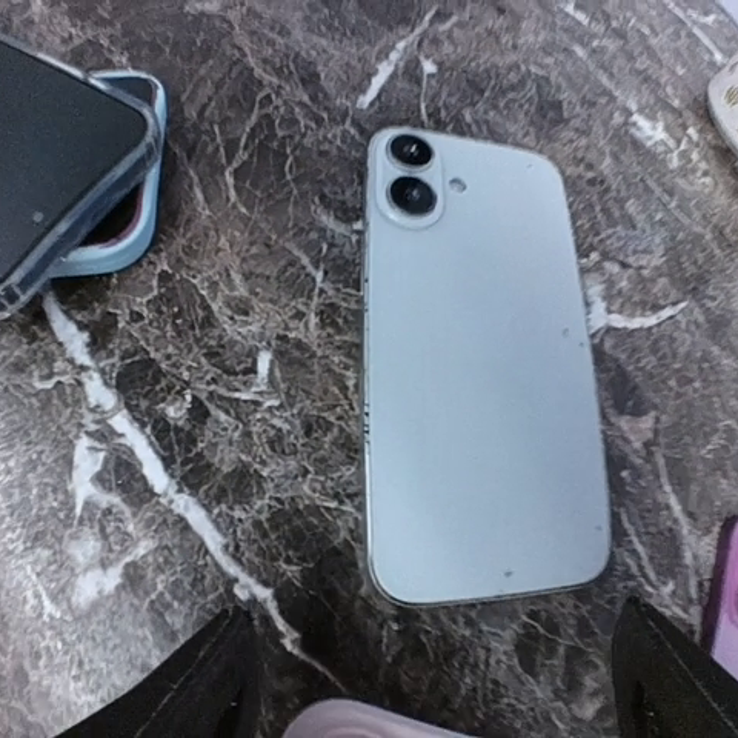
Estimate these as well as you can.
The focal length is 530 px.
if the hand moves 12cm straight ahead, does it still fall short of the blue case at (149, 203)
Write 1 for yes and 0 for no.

0

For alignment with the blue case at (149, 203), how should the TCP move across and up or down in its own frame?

8.0cm to the left, then 7.4cm up

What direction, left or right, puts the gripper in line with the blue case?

Left

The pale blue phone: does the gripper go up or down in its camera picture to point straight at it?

Up

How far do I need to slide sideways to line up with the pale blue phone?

1.0cm to the right

